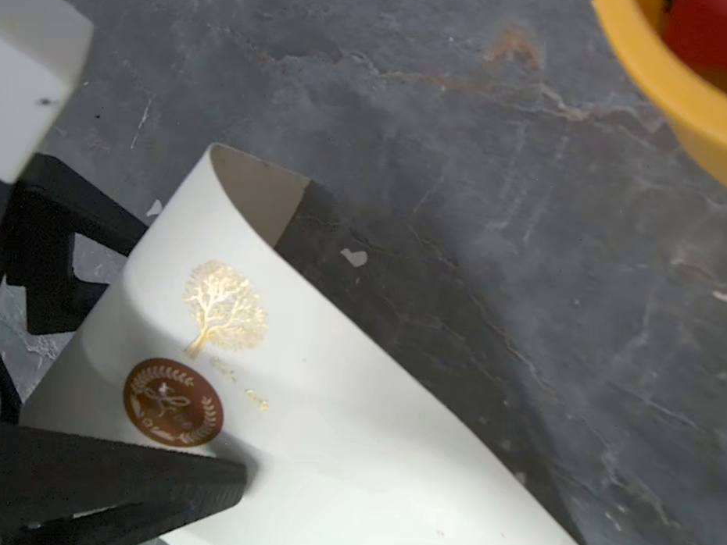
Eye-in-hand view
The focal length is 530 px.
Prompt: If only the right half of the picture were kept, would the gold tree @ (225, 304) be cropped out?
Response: yes

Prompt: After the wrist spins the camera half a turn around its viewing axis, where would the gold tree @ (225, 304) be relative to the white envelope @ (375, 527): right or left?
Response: right

